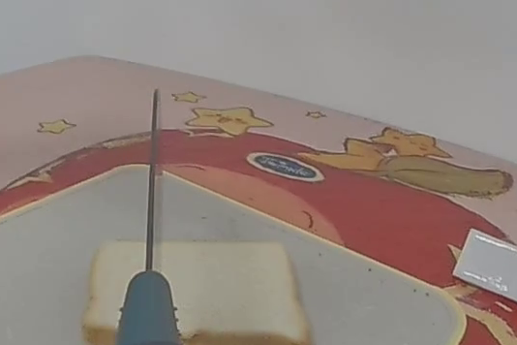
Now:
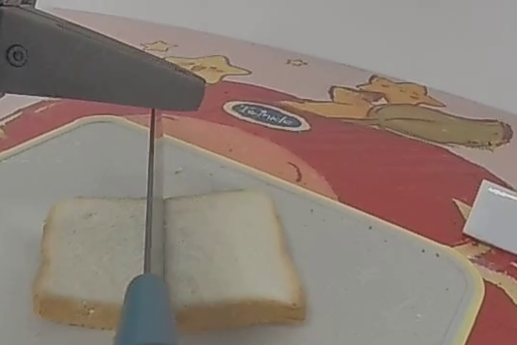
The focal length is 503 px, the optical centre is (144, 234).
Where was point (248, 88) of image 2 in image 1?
[269, 140]
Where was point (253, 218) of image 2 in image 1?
[266, 261]
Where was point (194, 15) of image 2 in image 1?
[221, 67]
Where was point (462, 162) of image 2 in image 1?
[460, 210]
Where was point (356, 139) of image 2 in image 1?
[365, 189]
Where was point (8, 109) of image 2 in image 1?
[52, 154]
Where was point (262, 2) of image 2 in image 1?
[285, 57]
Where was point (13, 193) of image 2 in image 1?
[60, 232]
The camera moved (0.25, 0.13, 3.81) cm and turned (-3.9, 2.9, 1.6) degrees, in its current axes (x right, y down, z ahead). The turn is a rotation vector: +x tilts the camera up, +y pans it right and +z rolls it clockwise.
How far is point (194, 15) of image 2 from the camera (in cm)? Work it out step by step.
Same point in image 1: (221, 67)
Lens distortion: too large to triangulate
Depth by eye ≈ 49.5 cm
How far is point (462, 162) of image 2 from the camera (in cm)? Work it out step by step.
Same point in image 1: (460, 210)
Lens distortion: too large to triangulate
Depth by eye ≈ 27.2 cm
